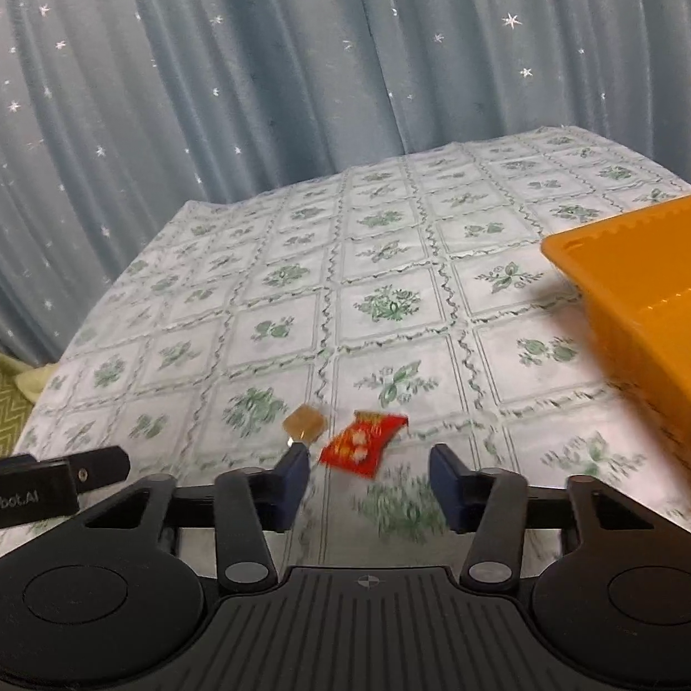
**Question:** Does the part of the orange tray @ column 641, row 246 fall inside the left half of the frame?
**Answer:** no

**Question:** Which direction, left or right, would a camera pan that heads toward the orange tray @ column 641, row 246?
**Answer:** right

